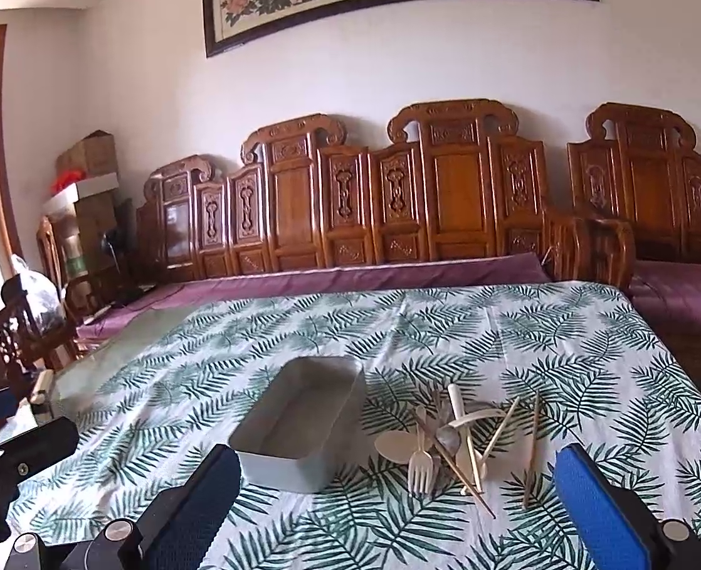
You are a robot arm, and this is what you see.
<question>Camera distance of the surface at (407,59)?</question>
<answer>1.40 m</answer>
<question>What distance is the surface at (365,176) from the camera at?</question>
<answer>1.55 m</answer>
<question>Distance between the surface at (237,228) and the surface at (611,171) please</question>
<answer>1.63 m</answer>
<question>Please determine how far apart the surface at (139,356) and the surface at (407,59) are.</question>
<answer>1.43 m</answer>
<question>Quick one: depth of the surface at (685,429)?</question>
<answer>0.32 m</answer>
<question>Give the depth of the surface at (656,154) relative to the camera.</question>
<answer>1.12 m</answer>
